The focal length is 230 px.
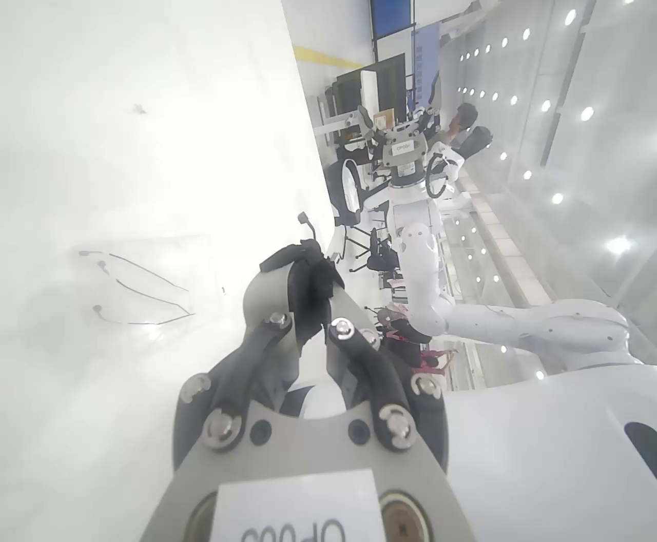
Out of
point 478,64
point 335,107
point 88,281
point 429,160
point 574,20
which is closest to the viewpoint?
point 88,281

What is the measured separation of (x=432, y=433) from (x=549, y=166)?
6.487 m

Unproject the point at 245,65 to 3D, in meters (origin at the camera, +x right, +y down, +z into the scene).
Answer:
(-0.114, -0.331, 0.371)

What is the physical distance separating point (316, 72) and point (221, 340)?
9.953 ft

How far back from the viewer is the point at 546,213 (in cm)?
447.0

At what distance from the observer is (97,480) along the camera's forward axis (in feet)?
0.597

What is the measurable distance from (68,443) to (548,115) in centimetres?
682.3

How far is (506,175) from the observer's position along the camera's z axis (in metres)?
5.189

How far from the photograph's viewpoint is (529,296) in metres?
4.252

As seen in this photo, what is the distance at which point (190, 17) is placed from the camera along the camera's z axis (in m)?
0.281

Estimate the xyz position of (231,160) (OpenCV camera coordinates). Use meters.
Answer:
(-0.125, -0.161, 0.338)

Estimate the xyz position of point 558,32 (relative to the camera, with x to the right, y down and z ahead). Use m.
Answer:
(4.217, -4.131, 3.975)

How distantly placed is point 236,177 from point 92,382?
0.288 m

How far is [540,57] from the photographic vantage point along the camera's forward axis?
4.229 metres

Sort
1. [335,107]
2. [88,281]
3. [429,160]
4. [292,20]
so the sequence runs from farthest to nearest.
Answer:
[335,107] → [292,20] → [429,160] → [88,281]

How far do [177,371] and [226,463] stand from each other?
0.244 meters

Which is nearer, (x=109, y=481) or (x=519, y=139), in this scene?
(x=109, y=481)

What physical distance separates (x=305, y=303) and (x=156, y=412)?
222 millimetres

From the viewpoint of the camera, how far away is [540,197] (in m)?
4.562

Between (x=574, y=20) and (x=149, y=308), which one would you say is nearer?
(x=149, y=308)

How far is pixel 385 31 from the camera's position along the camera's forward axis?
463.7cm

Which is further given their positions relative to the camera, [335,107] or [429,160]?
[335,107]

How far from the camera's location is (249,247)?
1.204 feet
